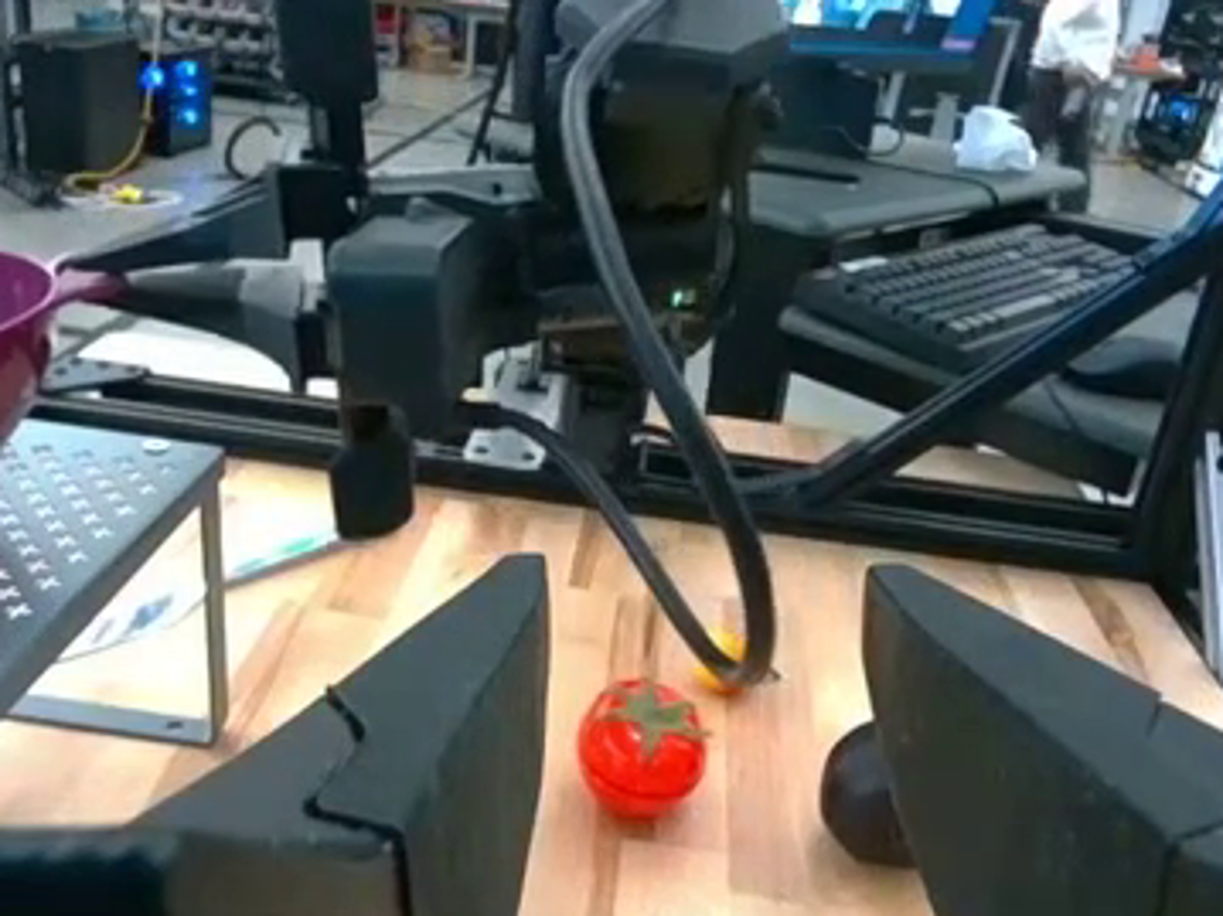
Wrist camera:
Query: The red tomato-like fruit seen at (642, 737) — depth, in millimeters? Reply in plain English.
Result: The z-distance from the camera to the red tomato-like fruit seen at (642, 737) is 439 millimeters.
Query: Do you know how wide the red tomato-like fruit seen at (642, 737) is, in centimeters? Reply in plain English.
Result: Measured across, the red tomato-like fruit seen at (642, 737) comes to 4.9 centimeters.
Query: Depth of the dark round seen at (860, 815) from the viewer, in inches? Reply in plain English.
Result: The dark round seen at (860, 815) sits 17.1 inches from the camera.
